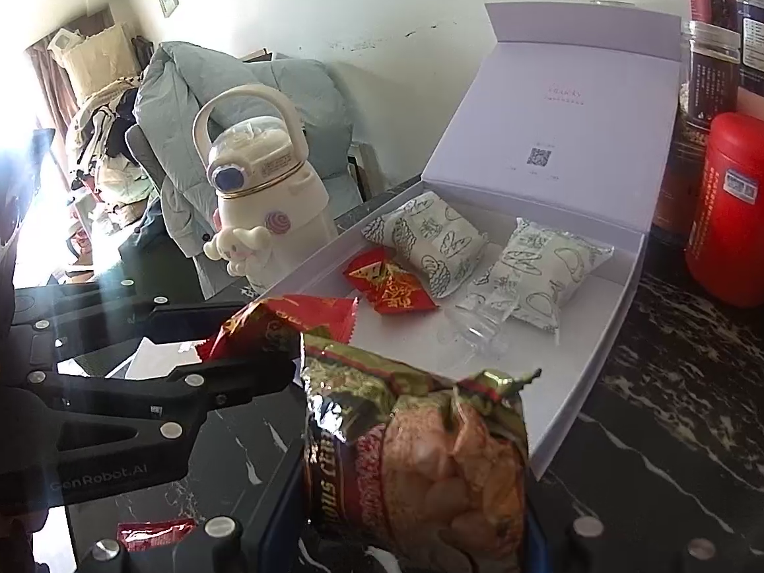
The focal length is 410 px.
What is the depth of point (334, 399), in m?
0.098
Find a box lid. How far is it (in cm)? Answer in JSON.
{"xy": [564, 115], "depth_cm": 32.0}
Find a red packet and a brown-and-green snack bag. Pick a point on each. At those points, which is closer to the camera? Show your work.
Red packet: at (267, 324), depth ≈ 15.4 cm
Brown-and-green snack bag: at (414, 461), depth ≈ 8.3 cm
Comparison: 8.3 < 15.4
Closer: brown-and-green snack bag
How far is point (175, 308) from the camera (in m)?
0.169
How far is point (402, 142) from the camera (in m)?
0.845
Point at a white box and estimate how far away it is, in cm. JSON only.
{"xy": [579, 86], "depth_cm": 31.8}
